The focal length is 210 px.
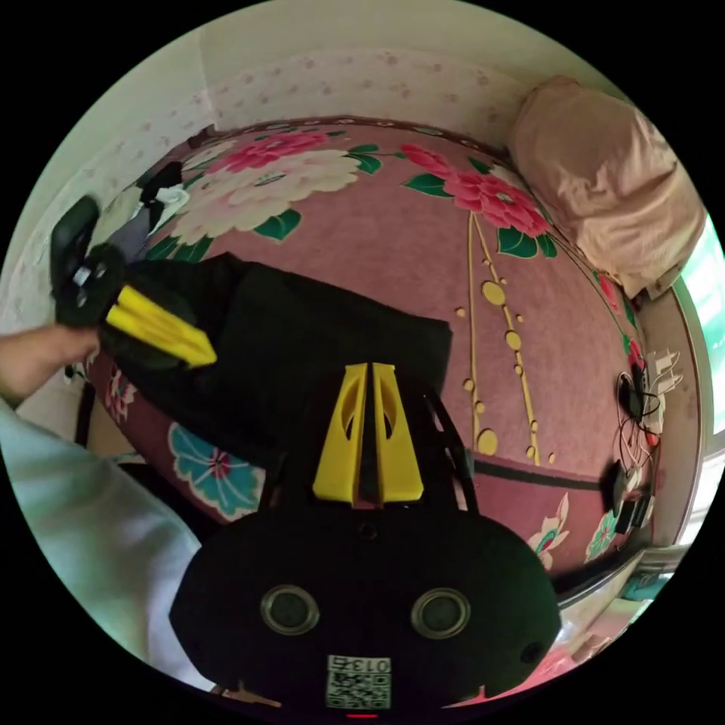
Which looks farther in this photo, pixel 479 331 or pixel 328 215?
pixel 328 215

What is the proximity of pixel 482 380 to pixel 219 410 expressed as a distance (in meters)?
0.45

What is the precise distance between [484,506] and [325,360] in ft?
1.18

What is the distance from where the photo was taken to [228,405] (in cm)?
29.5

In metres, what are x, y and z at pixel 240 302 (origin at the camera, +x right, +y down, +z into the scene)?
(-0.231, -0.124, 0.343)

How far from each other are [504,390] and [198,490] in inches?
23.10

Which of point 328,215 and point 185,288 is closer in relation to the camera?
point 185,288

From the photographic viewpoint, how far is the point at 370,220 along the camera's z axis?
46.0 cm

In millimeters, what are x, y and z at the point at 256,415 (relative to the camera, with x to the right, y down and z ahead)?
(-165, 70, 294)

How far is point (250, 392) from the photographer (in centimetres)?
30.2

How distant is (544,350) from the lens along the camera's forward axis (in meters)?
0.36

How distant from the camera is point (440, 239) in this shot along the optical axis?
17.70 inches

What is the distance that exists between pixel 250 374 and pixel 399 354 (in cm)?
23.9

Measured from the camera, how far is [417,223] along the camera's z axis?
465 millimetres

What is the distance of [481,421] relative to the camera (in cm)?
31.9

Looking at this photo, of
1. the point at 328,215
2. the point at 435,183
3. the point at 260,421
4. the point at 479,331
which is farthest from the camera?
the point at 435,183

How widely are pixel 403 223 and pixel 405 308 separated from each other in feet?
0.90

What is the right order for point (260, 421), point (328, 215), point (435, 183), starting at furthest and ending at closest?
point (435, 183) → point (328, 215) → point (260, 421)

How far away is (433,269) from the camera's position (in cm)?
41.2

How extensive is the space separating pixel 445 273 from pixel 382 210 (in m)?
0.26

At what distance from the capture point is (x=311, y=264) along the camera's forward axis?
0.40 metres

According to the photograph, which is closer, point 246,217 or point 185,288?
point 185,288

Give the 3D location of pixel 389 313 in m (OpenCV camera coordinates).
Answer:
(0.042, -0.095, 0.350)
